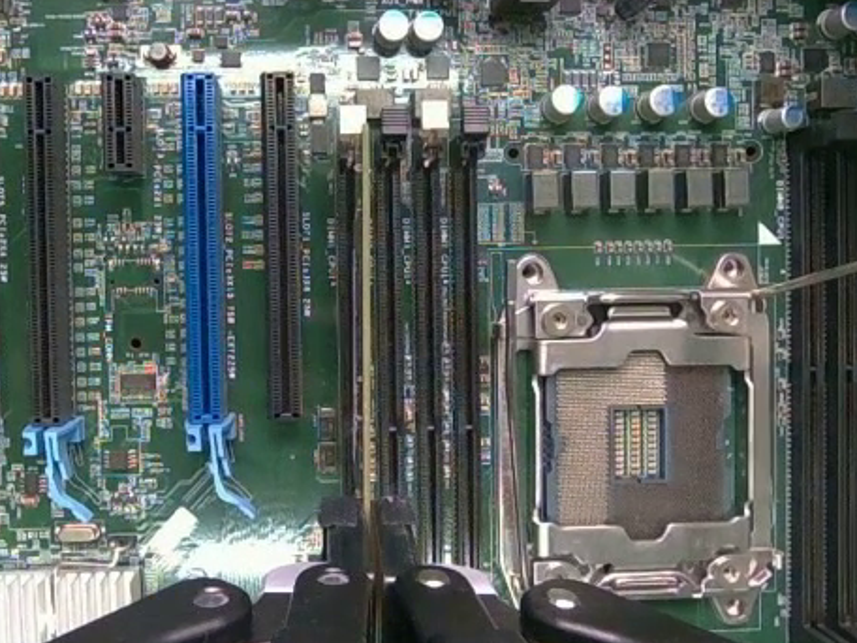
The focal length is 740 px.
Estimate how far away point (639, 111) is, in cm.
20.0
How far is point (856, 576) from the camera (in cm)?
20.3
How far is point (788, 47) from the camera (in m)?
0.20
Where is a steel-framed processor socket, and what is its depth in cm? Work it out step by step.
Position in the image: (638, 429)
Opposite edges: (498, 441), (771, 436)
Size in the image = sqrt((771 - 498)^2 + (441 - 436)^2) = 273 px
True size ≈ 7.6 cm
Distance = focal length * true size / size in the image = 740 * 7.6 / 273 = 20.6 cm
